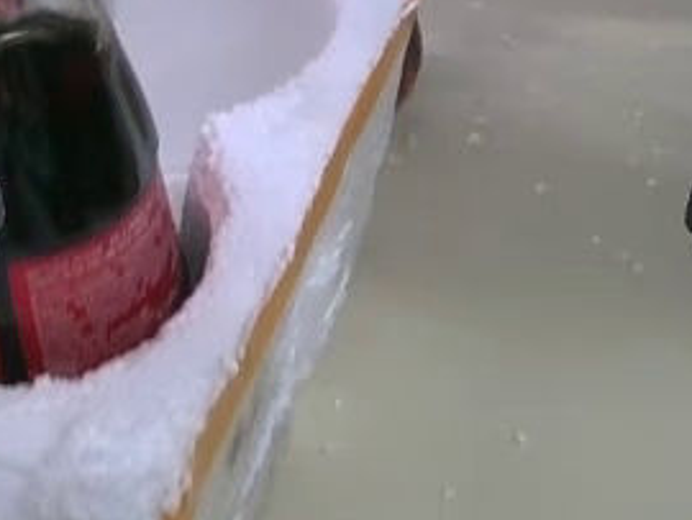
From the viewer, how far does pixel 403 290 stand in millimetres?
305

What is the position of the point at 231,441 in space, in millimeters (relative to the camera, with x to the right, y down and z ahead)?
(-19, 30, 172)

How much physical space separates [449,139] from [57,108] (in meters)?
0.212

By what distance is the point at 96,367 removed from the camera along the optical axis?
18.1 cm

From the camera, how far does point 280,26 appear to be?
0.798ft

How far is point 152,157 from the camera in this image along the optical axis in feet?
0.583

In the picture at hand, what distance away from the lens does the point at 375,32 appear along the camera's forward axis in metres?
0.229

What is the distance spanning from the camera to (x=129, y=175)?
0.170 metres

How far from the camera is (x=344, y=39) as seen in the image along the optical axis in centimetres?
22.7

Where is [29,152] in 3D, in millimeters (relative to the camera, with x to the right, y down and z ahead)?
(-50, -17, 156)

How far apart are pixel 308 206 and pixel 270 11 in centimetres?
7.7

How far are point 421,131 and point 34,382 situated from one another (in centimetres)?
21.1

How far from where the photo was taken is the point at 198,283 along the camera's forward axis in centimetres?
19.5

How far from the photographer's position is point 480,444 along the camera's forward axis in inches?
10.69

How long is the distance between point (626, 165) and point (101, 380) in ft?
0.753

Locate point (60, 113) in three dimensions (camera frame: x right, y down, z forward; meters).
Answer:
(-0.045, -0.023, 0.157)
